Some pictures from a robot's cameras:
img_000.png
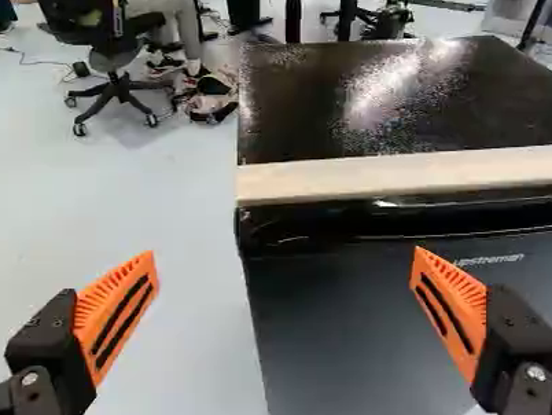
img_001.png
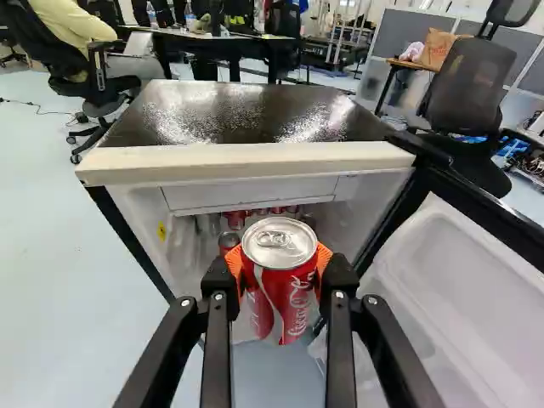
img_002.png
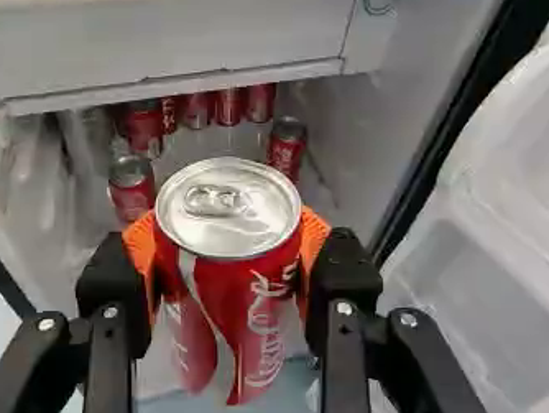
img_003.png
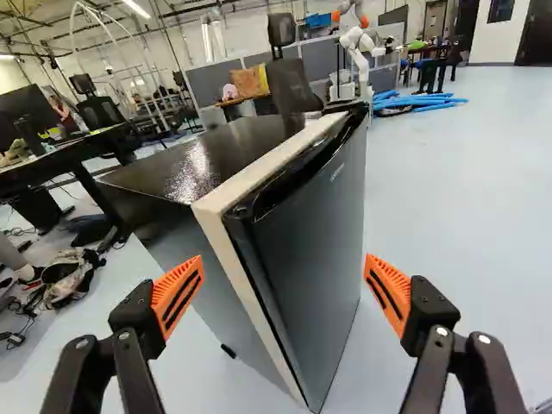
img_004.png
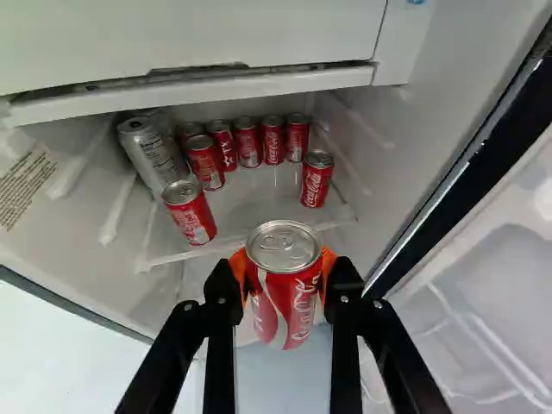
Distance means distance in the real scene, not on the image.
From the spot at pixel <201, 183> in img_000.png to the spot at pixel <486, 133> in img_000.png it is 1.33 metres.
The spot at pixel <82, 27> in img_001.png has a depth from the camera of 0.99 metres.
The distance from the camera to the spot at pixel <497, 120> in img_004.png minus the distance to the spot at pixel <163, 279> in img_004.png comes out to -0.24 metres.
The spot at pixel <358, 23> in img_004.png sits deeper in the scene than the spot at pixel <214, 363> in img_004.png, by 0.09 metres.
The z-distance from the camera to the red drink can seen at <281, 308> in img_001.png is 0.13 metres.
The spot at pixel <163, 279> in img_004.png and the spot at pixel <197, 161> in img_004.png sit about 0.24 metres from each other.
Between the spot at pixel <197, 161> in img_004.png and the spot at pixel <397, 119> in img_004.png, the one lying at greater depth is the spot at pixel <197, 161> in img_004.png.
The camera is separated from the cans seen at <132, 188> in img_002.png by 0.47 metres.
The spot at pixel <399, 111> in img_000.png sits 0.38 metres from the camera.
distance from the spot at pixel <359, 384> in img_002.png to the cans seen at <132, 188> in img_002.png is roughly 0.41 metres
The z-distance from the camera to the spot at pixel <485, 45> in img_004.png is 0.15 metres.
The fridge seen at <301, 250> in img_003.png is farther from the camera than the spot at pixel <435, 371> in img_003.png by 0.22 metres.
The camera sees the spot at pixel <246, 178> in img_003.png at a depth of 0.27 metres.
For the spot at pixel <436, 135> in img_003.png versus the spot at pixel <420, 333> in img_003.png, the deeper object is the spot at pixel <436, 135> in img_003.png.
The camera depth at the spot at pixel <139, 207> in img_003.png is 0.34 metres.
